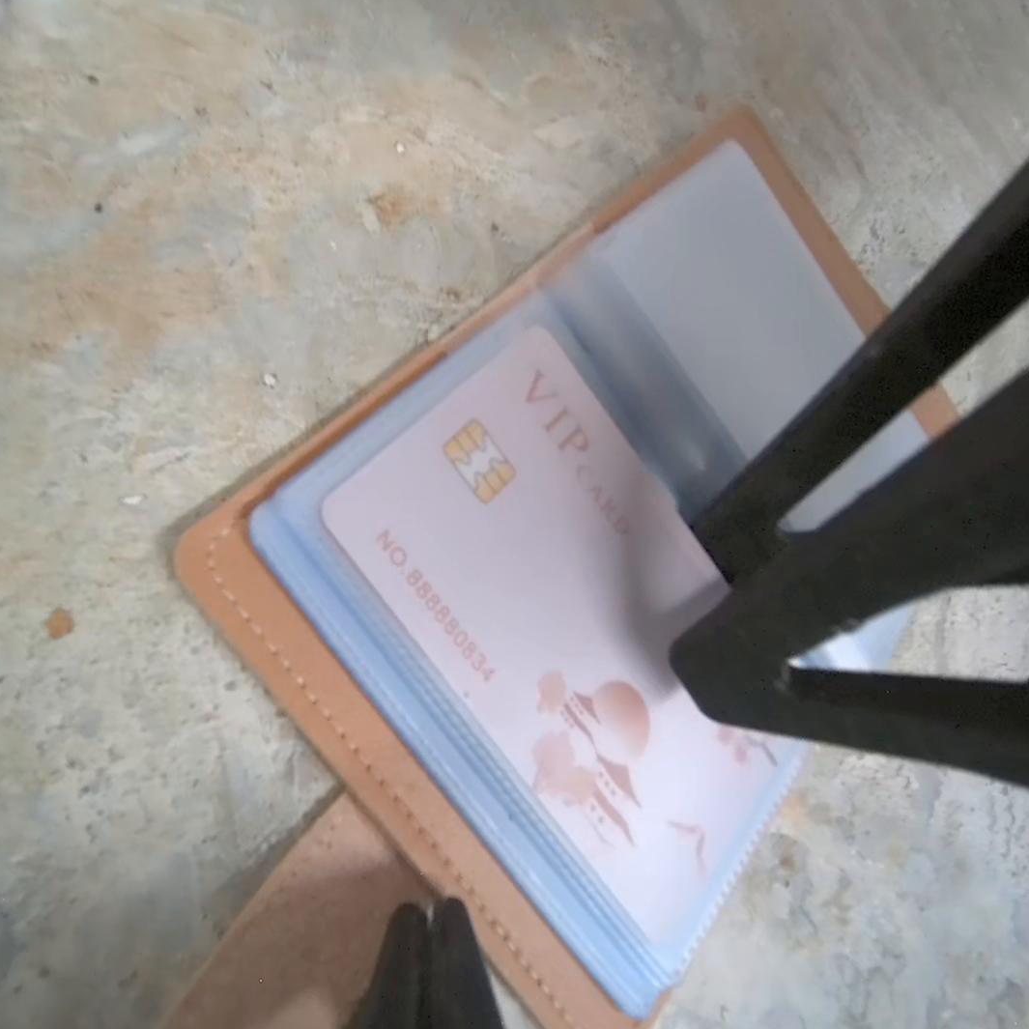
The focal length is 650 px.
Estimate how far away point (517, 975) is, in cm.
9.6
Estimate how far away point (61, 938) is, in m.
0.08
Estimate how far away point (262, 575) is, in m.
0.09
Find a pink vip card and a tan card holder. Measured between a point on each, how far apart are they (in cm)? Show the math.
Pink vip card: pixel (520, 541), depth: about 10.7 cm
Tan card holder: pixel (223, 573), depth: about 9.2 cm
Gap across the image: about 4.4 cm
Depth gap = 10.7 - 9.2 = 1.5 cm
Straight-line distance = sqrt(gap across the image^2 + depth gap^2) = sqrt(4.4^2 + 1.5^2) = 4.6 cm
